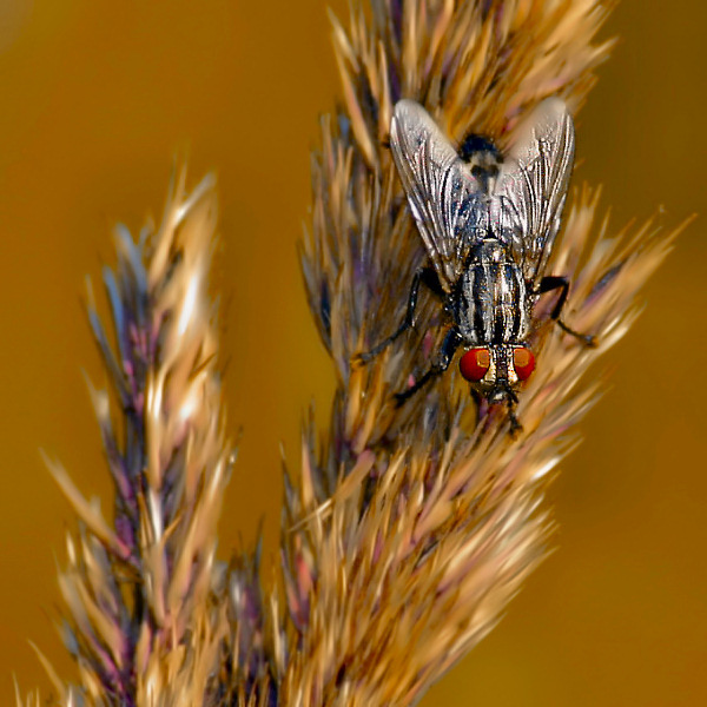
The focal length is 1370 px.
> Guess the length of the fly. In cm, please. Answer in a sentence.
It comes to about 1.1 cm.
